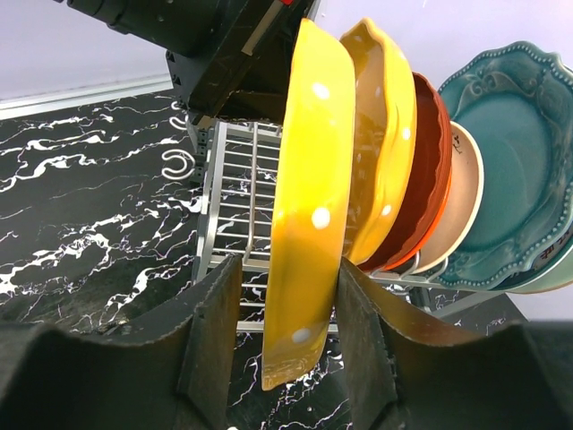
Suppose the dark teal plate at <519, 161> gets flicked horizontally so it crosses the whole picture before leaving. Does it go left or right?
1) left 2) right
1)
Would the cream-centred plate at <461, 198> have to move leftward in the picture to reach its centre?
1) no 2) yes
2)
